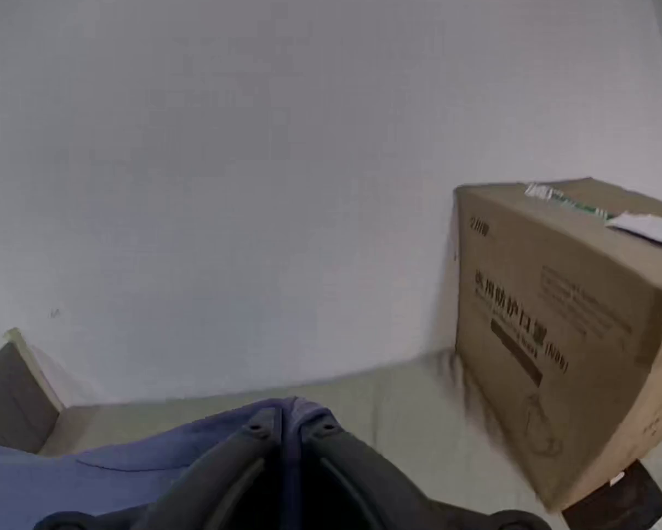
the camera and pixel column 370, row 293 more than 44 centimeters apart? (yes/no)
yes

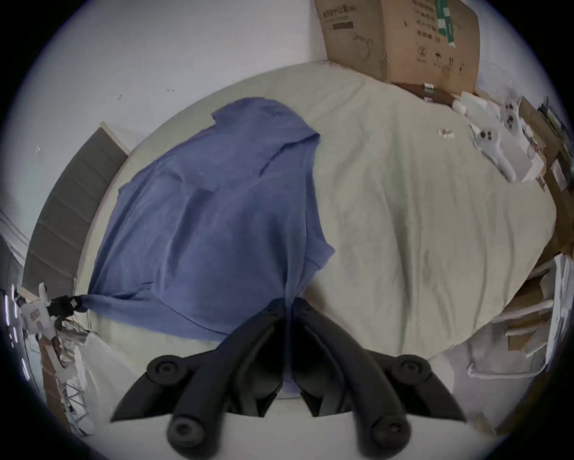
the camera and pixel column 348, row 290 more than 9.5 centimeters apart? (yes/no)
yes

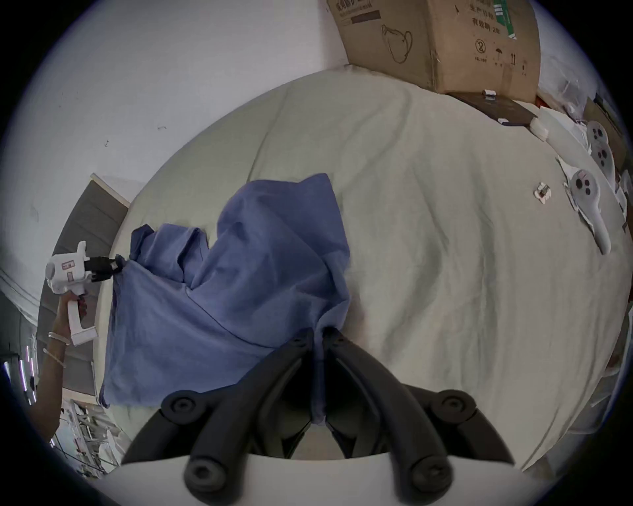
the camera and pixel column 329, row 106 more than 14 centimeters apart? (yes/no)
yes

